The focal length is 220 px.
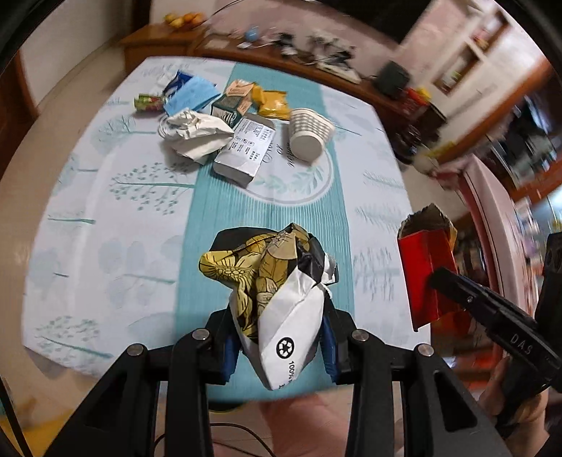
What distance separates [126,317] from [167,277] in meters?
0.068

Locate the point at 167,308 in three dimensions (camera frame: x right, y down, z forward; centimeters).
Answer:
(-11.9, 8.4, 20.2)

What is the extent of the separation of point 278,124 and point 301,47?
1547 mm

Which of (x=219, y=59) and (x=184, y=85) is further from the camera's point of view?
(x=219, y=59)

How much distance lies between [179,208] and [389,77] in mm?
1893

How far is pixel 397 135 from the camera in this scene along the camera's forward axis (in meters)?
1.501

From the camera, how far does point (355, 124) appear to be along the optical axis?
18.02 inches

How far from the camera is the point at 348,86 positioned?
1.291 meters

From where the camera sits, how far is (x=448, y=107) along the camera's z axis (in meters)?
1.521

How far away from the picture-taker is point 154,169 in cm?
25.9

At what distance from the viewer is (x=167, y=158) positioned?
27.2 centimetres

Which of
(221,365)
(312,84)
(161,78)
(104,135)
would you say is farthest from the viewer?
(312,84)

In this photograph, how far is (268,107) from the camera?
362 millimetres

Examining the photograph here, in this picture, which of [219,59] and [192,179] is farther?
[219,59]

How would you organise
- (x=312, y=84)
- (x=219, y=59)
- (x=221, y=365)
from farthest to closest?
(x=219, y=59), (x=312, y=84), (x=221, y=365)

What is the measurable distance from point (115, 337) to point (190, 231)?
0.504ft

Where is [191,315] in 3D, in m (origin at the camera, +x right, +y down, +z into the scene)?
(-0.094, 0.090, 0.208)

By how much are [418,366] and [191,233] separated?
24.6cm

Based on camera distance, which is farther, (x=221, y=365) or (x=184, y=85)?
(x=184, y=85)

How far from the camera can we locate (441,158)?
1.696 m

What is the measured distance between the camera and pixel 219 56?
1052mm

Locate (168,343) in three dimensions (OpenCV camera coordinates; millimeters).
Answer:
(-116, 118, 187)

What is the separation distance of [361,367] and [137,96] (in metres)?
0.479
